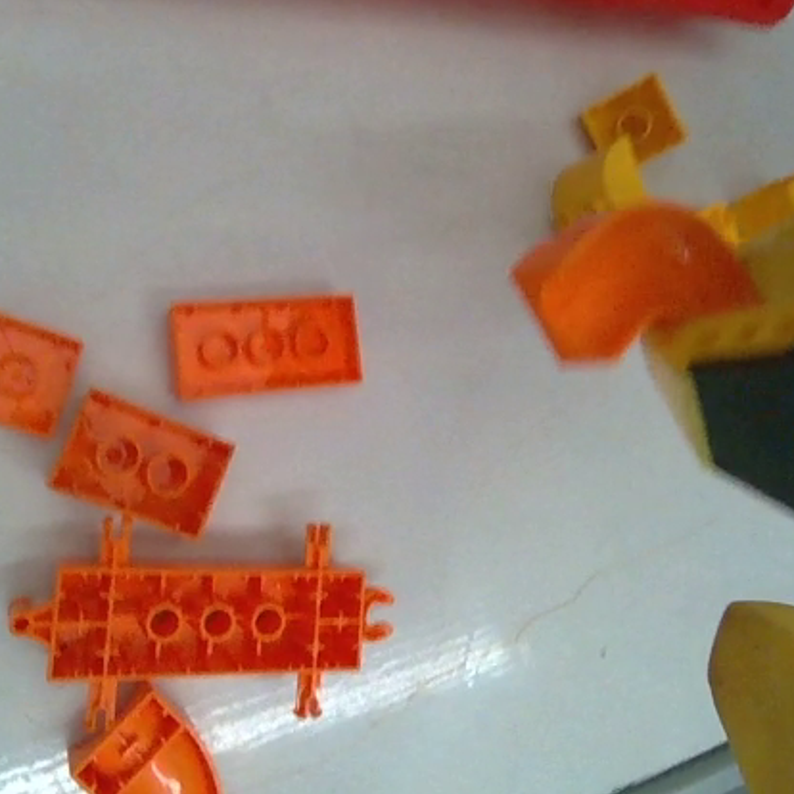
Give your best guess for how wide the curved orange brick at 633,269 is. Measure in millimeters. Approximately 32 millimeters
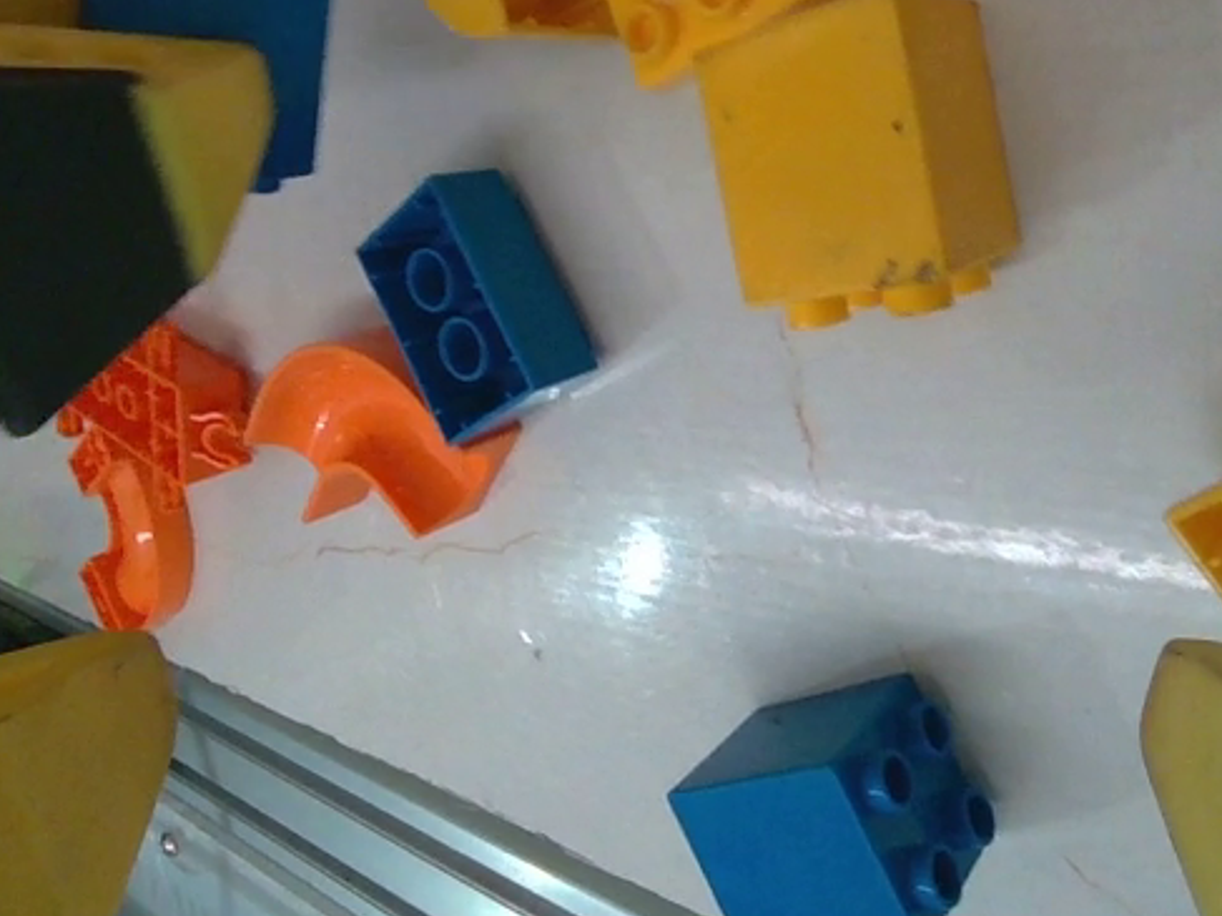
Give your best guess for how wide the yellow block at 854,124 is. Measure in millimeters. Approximately 41 millimeters
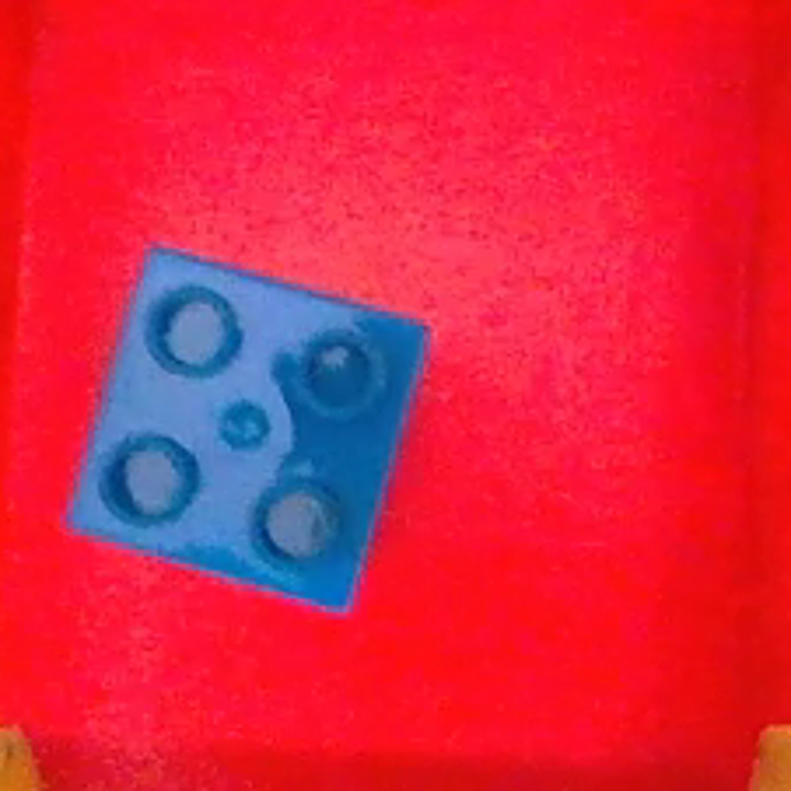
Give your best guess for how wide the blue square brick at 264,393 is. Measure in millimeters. Approximately 32 millimeters
